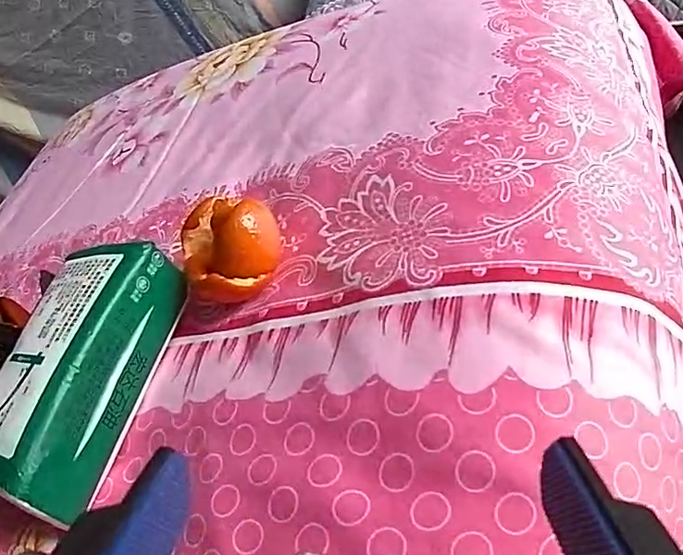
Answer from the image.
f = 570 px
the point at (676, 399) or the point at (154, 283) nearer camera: point at (676, 399)
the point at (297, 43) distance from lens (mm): 520
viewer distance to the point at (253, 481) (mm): 223
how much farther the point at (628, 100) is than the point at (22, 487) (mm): 102
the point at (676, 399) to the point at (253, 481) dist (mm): 185
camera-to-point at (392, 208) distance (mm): 296
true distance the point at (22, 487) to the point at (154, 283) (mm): 130
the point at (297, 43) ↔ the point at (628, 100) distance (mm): 321
